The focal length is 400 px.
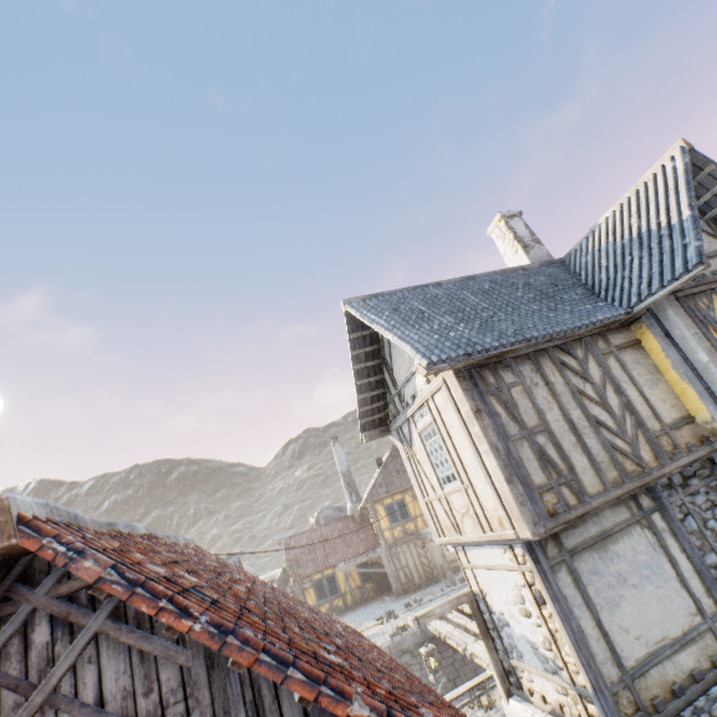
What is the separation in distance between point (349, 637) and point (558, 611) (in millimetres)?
3367

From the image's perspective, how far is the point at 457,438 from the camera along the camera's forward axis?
779cm

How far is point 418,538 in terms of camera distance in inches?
1080

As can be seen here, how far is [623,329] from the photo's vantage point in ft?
28.6

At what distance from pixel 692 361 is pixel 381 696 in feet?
27.8

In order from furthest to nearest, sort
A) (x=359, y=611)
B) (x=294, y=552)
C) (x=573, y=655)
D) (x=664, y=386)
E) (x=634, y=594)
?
(x=294, y=552) → (x=359, y=611) → (x=664, y=386) → (x=634, y=594) → (x=573, y=655)

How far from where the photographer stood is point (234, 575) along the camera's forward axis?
6.36 meters

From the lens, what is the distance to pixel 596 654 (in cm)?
635

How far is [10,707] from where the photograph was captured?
265cm

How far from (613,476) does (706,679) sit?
3.24m

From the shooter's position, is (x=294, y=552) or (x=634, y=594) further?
(x=294, y=552)

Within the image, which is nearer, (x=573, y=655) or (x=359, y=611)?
(x=573, y=655)

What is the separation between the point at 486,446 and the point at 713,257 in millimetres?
7311

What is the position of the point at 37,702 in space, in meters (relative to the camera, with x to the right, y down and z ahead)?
(-2.09, 2.24, 2.66)

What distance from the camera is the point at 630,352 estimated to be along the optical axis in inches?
333

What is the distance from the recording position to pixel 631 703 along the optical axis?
20.2 ft

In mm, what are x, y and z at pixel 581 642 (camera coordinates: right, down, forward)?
(3486, 4422, 6341)

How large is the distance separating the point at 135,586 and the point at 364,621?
2493 cm

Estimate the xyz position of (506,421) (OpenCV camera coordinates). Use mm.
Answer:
(2630, 1111, 7123)

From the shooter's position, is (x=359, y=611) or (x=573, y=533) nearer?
(x=573, y=533)

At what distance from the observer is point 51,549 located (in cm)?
250

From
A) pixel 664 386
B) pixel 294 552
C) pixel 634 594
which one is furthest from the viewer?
pixel 294 552

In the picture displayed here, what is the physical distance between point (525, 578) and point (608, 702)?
1805 millimetres
